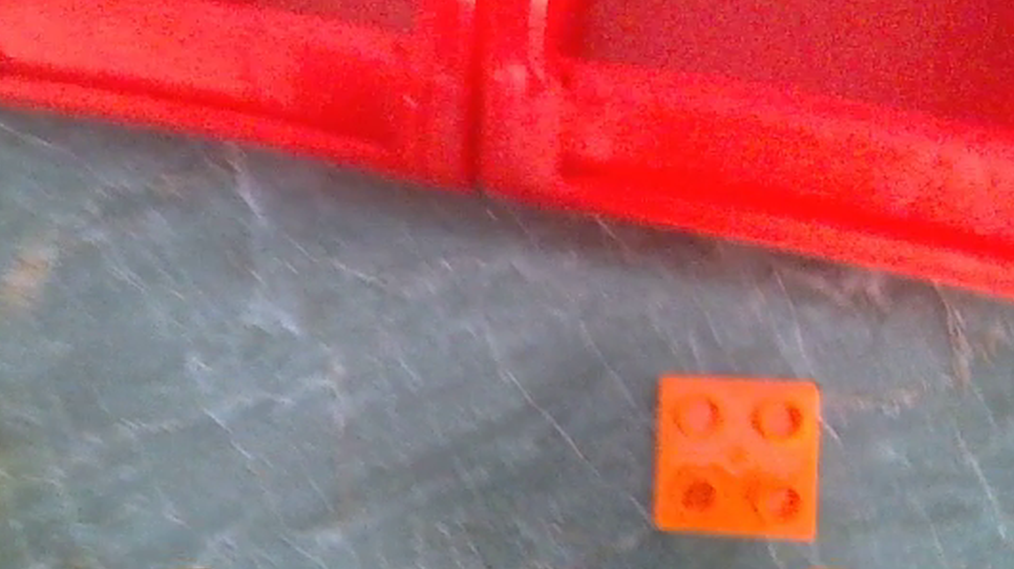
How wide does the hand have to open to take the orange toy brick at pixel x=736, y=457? Looks like 3.1 cm.
